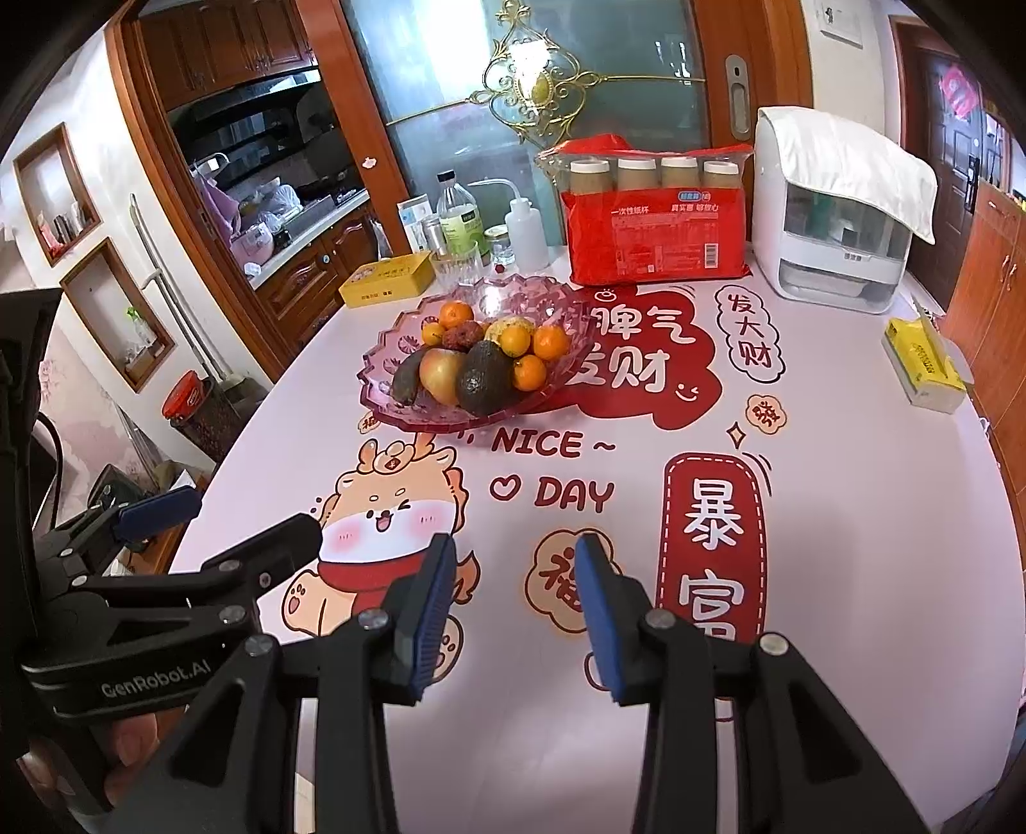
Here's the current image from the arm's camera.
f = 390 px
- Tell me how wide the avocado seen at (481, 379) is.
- approx. 0.057 metres
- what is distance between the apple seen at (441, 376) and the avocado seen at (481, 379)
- approx. 0.054 metres
